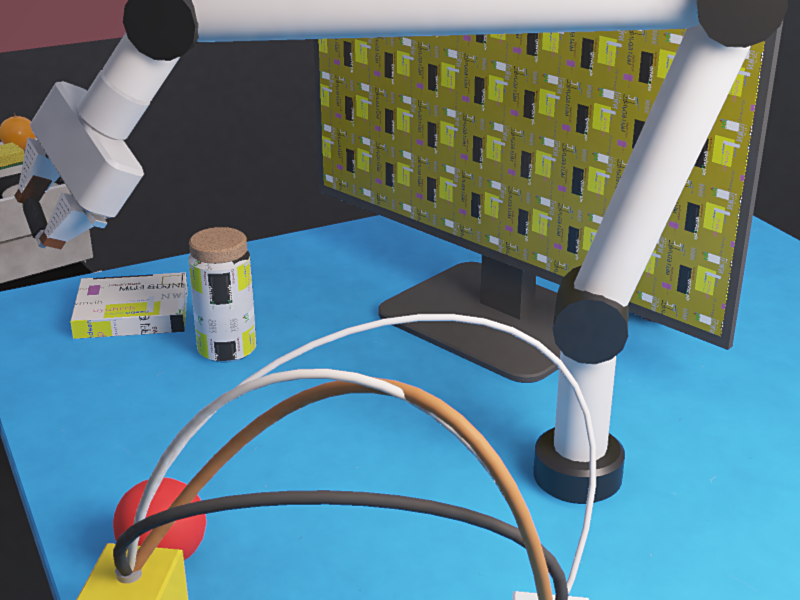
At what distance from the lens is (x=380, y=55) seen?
4.027 ft

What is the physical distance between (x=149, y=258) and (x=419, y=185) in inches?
91.33

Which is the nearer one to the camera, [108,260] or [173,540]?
[173,540]

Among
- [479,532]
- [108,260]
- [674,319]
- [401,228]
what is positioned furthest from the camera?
[108,260]

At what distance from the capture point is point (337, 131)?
1.318 meters

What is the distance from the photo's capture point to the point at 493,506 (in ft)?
3.200

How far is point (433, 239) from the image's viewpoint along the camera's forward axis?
143.6cm

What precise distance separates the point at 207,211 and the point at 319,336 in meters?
2.597

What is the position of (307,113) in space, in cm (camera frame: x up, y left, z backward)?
(73.6, 36.5, -458.0)

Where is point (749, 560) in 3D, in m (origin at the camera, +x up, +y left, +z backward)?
(-0.205, -0.276, -0.915)

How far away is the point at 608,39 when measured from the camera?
3.362 feet

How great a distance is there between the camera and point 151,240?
3.556 m

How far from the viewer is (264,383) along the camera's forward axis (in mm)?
680

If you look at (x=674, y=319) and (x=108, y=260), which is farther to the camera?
(x=108, y=260)

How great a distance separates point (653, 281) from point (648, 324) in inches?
6.77

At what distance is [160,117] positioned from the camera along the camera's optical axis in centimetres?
454.3

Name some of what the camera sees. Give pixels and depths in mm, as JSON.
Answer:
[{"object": "plug", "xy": [35, 218], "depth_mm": 977}, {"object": "box", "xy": [130, 305], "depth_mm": 1241}]

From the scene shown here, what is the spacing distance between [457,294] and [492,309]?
50 mm
